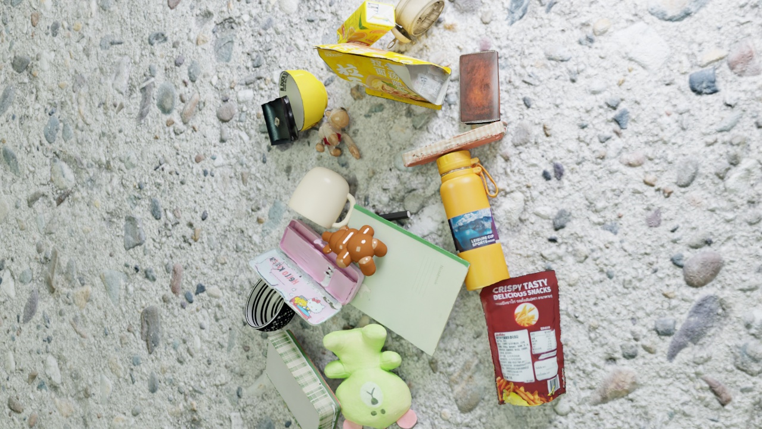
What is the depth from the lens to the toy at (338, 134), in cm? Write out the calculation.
Edge pixels: (338, 107), (338, 156)
Real span across the line of sight ≈ 9.5 cm
Span in the image = 156 − 107 = 49 px
Focal length ≈ 550 px
Depth = focal length × real span ÷ span in the image = 550 × 9.5 ÷ 49 = 106.6 cm
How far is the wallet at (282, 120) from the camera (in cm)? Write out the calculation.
Edge pixels: (275, 99), (286, 143)
Real span across the line of sight ≈ 9.1 cm
Span in the image = √((286 − 275)² + (143 − 99)²) = 45 px
Depth = focal length × real span ÷ span in the image = 550 × 9.1 ÷ 45 = 111.2 cm
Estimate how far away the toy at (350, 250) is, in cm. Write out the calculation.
Edge pixels: (322, 250), (387, 250)
Real span across the line of sight ≈ 11.6 cm
Span in the image = 387 − 322 = 65 px
Depth = focal length × real span ÷ span in the image = 550 × 11.6 ÷ 65 = 98.2 cm
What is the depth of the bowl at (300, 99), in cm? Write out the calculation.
Edge pixels: (302, 69), (302, 131)
Real span across the line of sight ≈ 11.9 cm
Span in the image = 131 − 69 = 62 px
Depth = focal length × real span ÷ span in the image = 550 × 11.9 ÷ 62 = 105.6 cm
